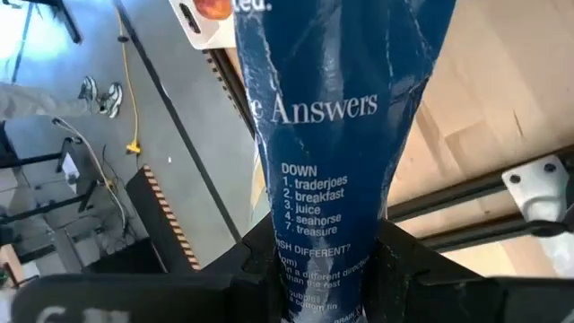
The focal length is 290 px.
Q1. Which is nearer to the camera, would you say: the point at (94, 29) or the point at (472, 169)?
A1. I'd say the point at (472, 169).

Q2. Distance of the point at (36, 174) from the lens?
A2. 3.13m.

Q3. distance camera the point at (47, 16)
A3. 2.54m or so.

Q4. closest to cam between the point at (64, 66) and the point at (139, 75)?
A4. I'd say the point at (139, 75).

